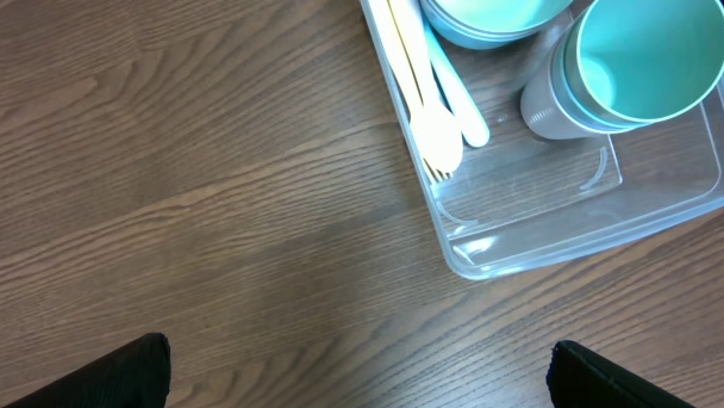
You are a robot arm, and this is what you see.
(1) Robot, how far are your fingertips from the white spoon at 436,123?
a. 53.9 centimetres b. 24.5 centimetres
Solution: b. 24.5 centimetres
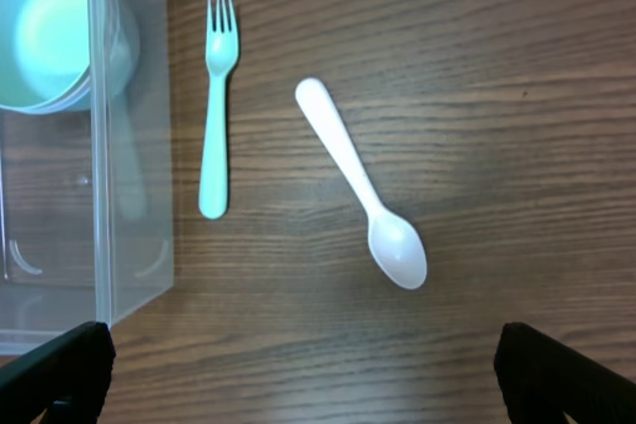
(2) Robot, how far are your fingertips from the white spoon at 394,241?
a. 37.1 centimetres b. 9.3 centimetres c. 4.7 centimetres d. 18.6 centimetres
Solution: d. 18.6 centimetres
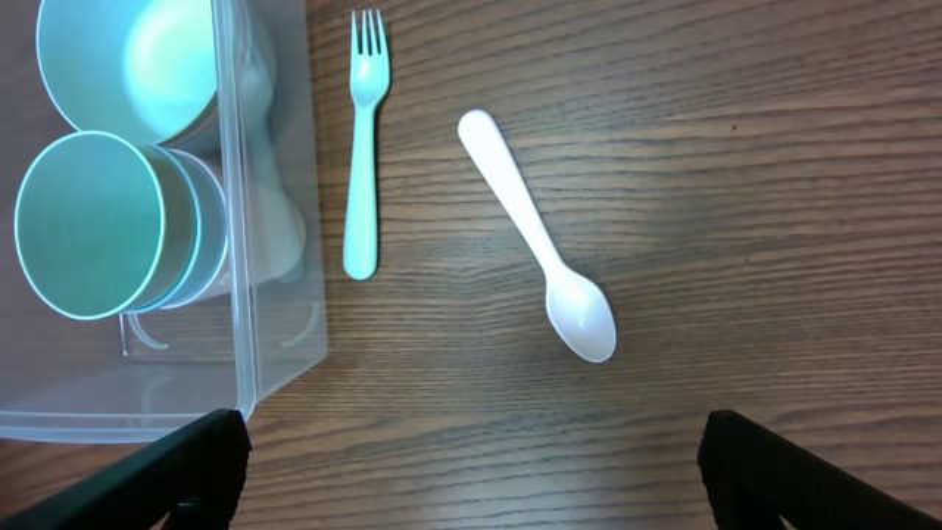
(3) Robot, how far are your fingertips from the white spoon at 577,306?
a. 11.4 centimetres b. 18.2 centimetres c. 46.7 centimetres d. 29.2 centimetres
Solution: b. 18.2 centimetres
